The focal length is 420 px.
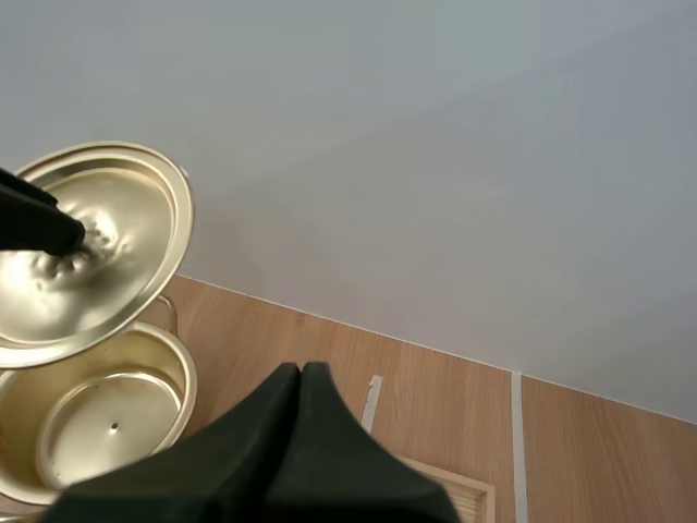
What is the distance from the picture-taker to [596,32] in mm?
254

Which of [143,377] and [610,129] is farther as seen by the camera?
[143,377]

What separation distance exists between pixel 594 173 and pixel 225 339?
408mm

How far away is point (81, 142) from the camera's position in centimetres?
43.3

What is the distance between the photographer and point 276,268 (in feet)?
1.627

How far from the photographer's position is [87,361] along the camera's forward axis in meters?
0.417

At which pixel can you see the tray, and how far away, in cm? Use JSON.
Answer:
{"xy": [472, 500], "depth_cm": 39.5}

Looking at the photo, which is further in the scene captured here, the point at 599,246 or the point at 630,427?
the point at 630,427

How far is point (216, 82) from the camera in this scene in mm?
344

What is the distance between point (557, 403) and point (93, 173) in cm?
52.2

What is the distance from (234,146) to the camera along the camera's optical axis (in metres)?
0.386

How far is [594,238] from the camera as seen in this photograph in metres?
0.355

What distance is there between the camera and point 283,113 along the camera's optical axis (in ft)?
1.143

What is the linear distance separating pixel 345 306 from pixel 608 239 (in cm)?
28.3

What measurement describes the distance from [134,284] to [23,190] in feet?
0.289

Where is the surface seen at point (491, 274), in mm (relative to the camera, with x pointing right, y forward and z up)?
(138, 414, -8)

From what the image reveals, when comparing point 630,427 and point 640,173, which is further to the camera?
point 630,427

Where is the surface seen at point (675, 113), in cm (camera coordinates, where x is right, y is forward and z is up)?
(21.2, 27.3, 9.9)
